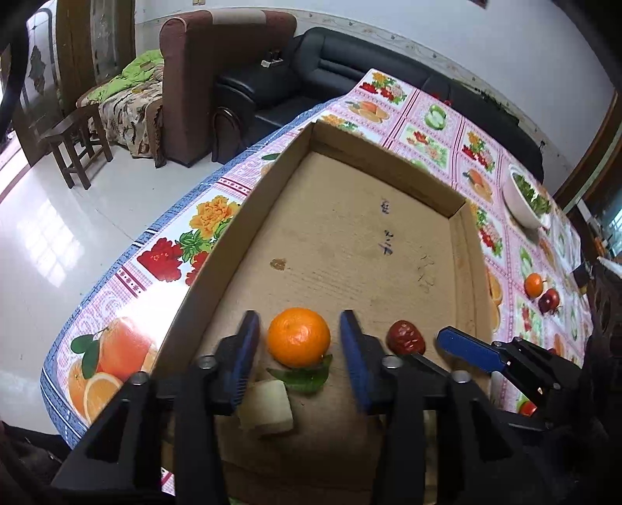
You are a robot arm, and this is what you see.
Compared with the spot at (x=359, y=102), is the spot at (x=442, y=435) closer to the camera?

yes

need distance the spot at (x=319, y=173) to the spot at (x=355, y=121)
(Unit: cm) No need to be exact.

17 cm

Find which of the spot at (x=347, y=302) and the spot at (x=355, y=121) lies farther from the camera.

the spot at (x=355, y=121)

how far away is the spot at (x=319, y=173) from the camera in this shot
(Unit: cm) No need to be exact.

23 cm

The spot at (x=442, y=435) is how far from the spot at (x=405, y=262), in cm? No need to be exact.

16 cm

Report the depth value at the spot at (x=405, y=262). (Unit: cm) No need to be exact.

20 cm

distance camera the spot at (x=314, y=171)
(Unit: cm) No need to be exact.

23 cm

